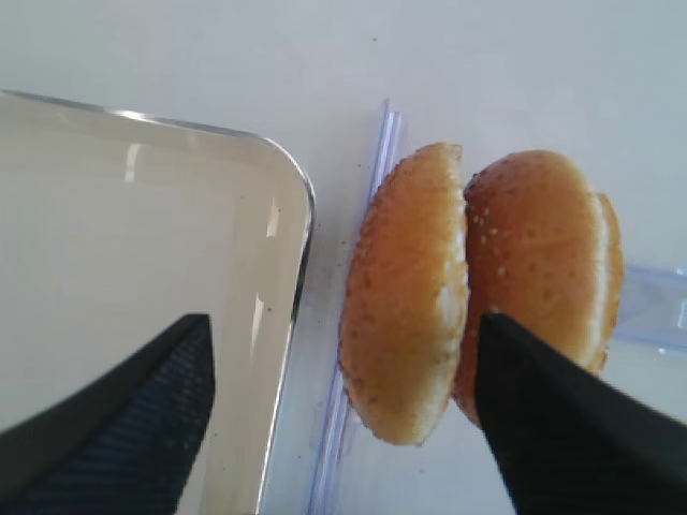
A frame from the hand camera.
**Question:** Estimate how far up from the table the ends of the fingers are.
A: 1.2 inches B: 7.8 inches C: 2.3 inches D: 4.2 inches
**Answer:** D

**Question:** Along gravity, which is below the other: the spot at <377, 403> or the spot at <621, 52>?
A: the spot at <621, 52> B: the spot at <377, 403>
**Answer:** A

